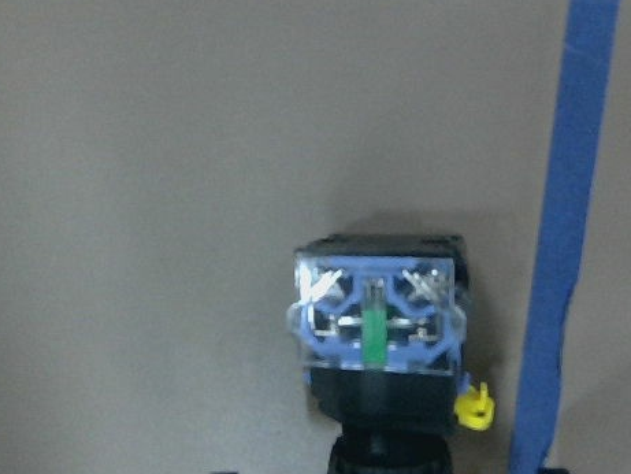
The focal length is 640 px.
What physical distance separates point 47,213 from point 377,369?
107mm

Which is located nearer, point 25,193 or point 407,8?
point 407,8

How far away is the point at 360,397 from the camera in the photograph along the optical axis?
133mm

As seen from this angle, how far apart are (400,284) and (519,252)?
34mm

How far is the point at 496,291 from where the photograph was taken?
0.150 meters

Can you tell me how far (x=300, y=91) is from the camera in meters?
0.156

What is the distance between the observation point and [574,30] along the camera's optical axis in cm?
13.7

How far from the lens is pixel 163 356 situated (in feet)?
0.583

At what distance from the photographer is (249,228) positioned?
0.165 meters

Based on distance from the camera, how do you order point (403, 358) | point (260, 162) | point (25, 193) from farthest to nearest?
1. point (25, 193)
2. point (260, 162)
3. point (403, 358)

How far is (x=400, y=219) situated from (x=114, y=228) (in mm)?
79

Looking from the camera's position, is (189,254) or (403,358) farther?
(189,254)

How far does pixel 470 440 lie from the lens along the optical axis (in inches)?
6.21

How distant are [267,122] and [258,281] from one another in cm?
4.1

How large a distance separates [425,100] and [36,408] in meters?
0.145

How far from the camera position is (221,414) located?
0.176 meters

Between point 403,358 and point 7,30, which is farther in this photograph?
point 7,30

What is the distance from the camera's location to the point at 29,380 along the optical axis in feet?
0.630

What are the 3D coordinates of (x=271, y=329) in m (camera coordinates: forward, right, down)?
(0.168, -0.012, 0.024)

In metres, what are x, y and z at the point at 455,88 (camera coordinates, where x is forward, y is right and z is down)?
(0.146, 0.032, -0.034)

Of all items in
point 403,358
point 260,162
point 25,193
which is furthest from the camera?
point 25,193

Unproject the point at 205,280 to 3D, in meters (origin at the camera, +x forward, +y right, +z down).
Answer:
(0.171, -0.029, 0.012)
